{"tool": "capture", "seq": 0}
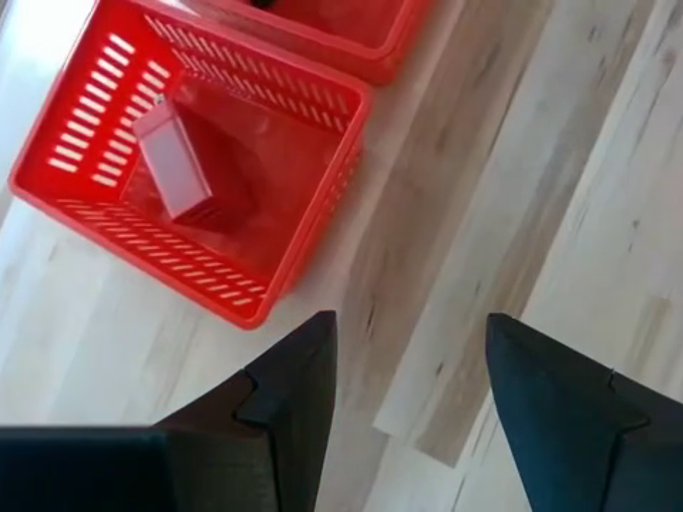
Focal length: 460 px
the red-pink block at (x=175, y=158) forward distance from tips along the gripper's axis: 12 cm.
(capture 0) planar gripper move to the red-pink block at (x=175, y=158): 10 cm left, then 3 cm up.
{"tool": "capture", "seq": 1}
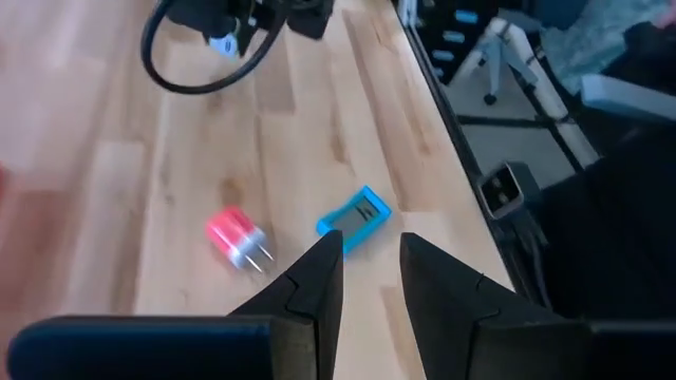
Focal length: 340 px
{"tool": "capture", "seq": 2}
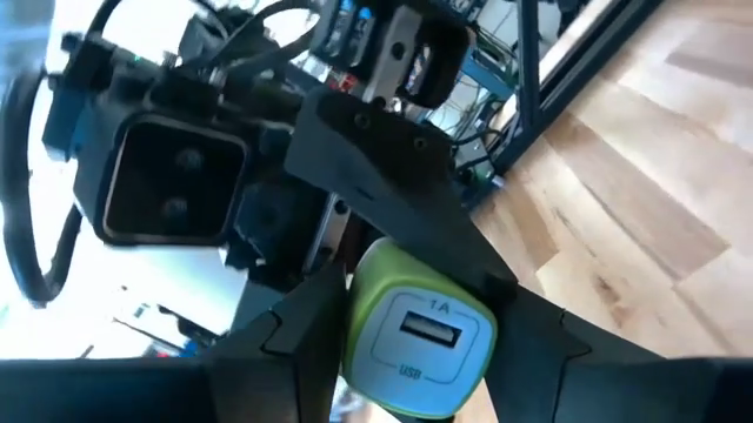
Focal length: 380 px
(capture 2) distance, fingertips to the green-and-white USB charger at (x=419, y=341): 3 cm.
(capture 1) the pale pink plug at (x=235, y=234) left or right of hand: Left.
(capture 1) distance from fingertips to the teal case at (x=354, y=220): 19 cm.
